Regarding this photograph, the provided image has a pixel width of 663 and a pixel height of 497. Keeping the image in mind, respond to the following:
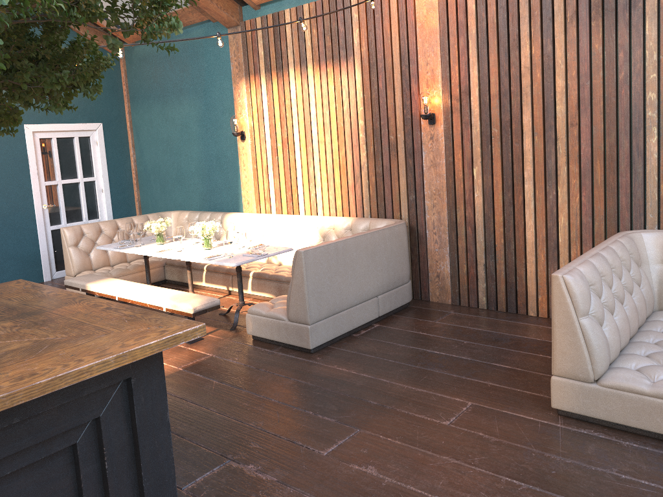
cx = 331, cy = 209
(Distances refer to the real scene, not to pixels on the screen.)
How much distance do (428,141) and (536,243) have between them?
1408mm

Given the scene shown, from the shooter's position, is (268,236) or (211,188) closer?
(268,236)

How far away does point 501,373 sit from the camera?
13.2 feet

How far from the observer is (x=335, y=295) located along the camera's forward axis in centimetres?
481

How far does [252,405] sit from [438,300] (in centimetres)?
262

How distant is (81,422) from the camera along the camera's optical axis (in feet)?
6.86

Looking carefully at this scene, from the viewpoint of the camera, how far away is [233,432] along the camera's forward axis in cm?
343

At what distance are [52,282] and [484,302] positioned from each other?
5.95 meters

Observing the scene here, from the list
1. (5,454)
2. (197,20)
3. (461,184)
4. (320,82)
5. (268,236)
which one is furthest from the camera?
(197,20)

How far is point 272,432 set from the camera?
11.2 feet

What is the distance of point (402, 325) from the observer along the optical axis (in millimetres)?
5168

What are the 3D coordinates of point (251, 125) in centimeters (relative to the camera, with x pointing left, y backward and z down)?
(101, -720, -106)

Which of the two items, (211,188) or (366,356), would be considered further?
(211,188)

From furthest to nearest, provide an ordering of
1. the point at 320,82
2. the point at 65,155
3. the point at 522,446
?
the point at 65,155 > the point at 320,82 > the point at 522,446

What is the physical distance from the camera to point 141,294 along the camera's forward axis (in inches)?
211

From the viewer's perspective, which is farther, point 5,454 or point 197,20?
point 197,20

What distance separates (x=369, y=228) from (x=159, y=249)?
7.39 feet

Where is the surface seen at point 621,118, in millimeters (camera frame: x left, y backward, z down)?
(-2278, -4503, -722)

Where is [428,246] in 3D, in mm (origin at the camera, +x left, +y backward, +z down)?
(-981, -5804, 375)

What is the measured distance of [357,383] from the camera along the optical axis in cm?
401

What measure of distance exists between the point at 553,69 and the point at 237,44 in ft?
13.0

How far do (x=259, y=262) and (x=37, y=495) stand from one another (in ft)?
16.0

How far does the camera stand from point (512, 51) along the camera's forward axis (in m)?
4.98
